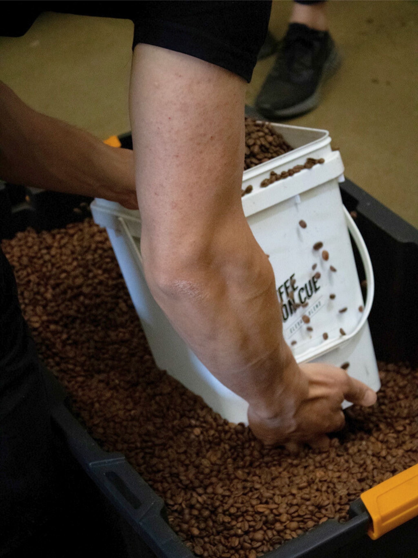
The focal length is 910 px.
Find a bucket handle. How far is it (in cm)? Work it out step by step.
Location: (369, 295)
Opposite edges: (126, 237), (371, 302)
Size in the image = √((371 - 126)² + (302 - 237)²) = 253 px
Real size ≈ 29.1 cm
Depth = focal length × real size / size in the image = 910 × 29.1 / 253 = 104.7 cm
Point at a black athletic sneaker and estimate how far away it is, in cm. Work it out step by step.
Location: (297, 72)
Opposite edges: (272, 117), (323, 31)
Size in the image = √((323 - 272)² + (117 - 31)²) = 100 px
Real size ≈ 18.6 cm
Depth = focal length × real size / size in the image = 910 × 18.6 / 100 = 169.3 cm
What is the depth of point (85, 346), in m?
1.174
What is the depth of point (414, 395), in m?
1.110
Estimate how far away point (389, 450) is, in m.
1.034
